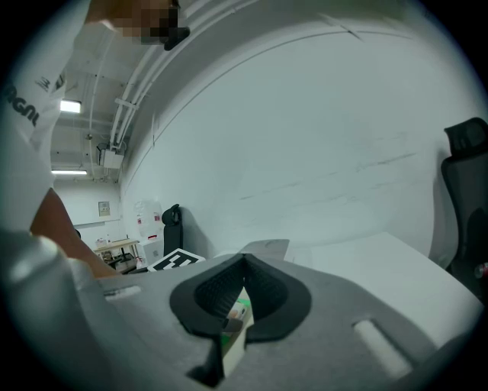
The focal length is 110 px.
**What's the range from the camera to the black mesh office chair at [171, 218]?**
around 31.0 inches

